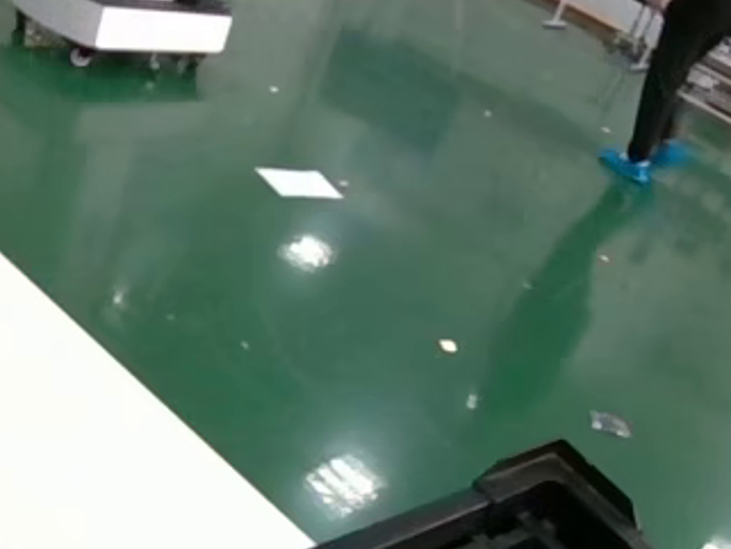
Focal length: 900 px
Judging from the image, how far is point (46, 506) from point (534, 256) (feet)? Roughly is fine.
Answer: about 9ft
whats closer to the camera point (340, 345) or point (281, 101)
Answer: point (340, 345)
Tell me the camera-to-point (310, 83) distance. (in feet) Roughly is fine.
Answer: about 13ft
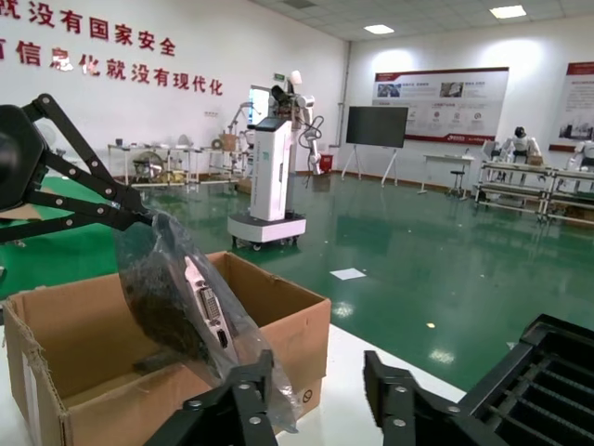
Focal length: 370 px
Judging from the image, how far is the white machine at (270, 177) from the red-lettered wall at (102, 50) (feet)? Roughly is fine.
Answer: about 13ft
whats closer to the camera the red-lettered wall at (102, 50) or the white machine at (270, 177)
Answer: the white machine
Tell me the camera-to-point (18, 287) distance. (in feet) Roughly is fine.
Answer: about 4ft
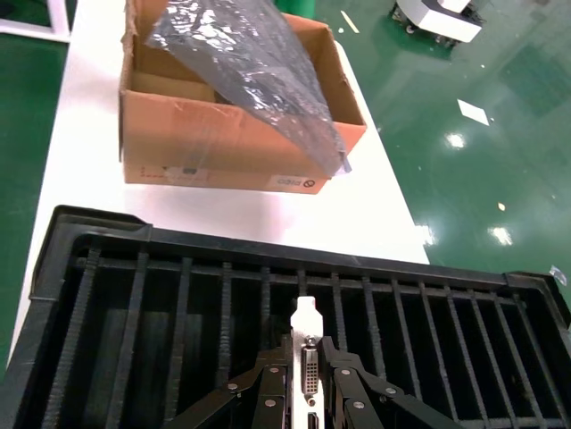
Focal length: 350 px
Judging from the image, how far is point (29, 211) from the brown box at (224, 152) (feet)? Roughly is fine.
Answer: about 3ft
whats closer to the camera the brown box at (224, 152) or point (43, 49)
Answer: the brown box at (224, 152)
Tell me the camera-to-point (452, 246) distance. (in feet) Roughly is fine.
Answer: about 6ft
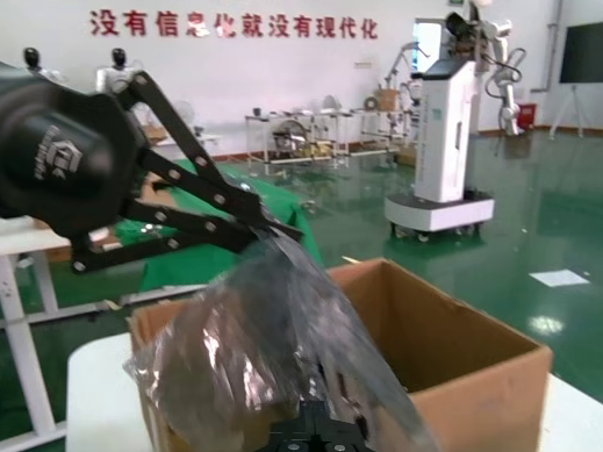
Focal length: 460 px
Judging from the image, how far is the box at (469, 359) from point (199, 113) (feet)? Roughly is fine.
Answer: about 20ft
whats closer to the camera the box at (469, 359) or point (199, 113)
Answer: the box at (469, 359)
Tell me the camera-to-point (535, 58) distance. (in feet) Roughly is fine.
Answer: about 24ft
